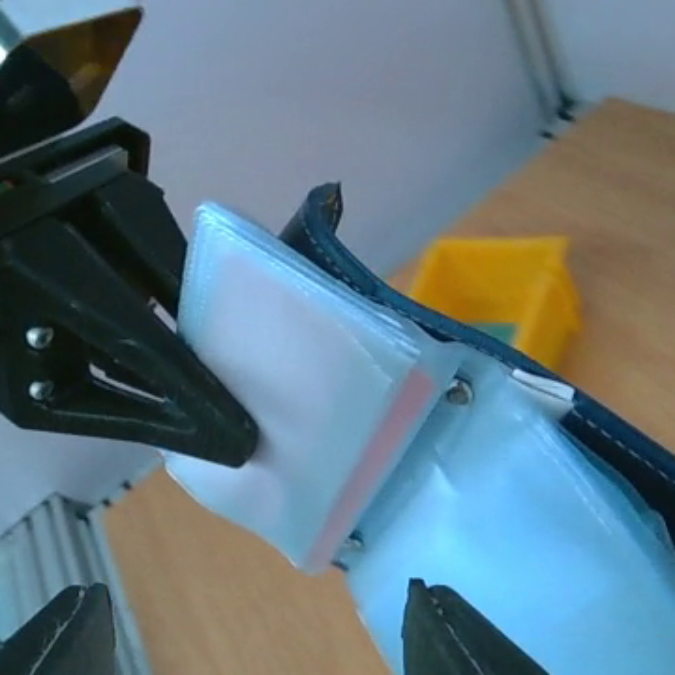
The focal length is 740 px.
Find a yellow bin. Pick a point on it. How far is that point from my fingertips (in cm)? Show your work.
Where the fingertips would meet: at (258, 623), depth ~ 9.5 cm
Yellow bin: at (510, 287), depth ~ 63.7 cm
Forward = object depth - fingertip depth = 63.7 - 9.5 = 54.2 cm
Right of the fingertips ~ 22.2 cm
Down from the fingertips ~ -9.8 cm
Distance = sqrt(forward**2 + right**2 + down**2) = sqrt(54.2**2 + 22.2**2 + (-9.8)**2) = 59.4 cm
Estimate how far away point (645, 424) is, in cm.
53.0
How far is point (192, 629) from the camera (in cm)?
63.3
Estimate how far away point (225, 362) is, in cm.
18.3
